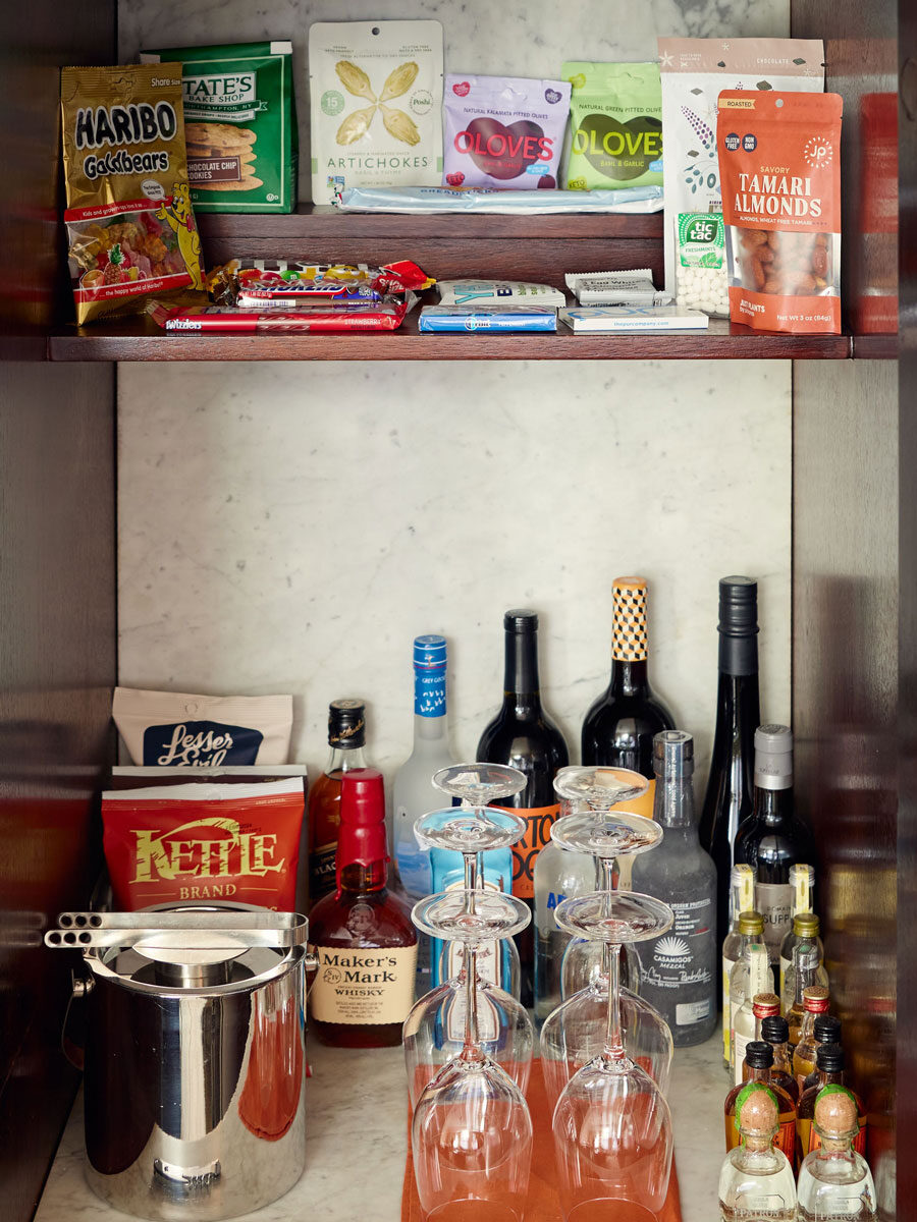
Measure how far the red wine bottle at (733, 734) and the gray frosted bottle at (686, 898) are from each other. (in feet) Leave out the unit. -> 0.5
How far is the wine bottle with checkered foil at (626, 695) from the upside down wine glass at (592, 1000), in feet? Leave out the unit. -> 1.0
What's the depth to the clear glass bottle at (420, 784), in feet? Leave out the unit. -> 5.6
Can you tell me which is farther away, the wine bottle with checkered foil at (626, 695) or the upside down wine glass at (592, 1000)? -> wine bottle with checkered foil
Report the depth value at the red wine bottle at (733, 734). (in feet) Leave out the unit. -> 5.6
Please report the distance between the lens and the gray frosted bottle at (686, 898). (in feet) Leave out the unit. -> 5.3
